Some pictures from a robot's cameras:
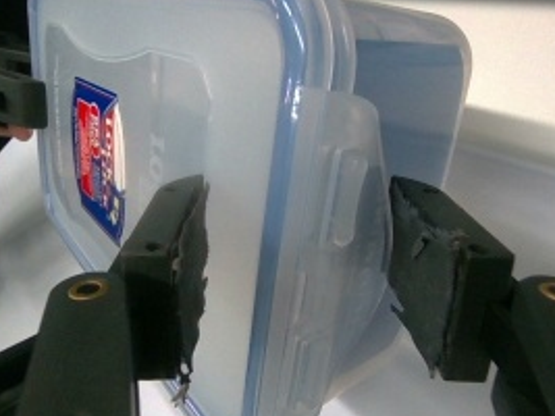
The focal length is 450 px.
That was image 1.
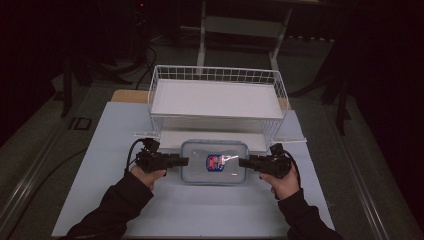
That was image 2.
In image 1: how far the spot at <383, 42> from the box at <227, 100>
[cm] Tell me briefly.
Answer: About 3.5 cm, straight-line.
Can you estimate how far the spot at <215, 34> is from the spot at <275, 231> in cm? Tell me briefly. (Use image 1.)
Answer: About 4.4 cm.
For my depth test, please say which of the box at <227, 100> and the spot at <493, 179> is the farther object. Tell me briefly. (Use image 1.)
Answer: I think the spot at <493, 179>.
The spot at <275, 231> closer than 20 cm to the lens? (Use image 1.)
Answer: yes
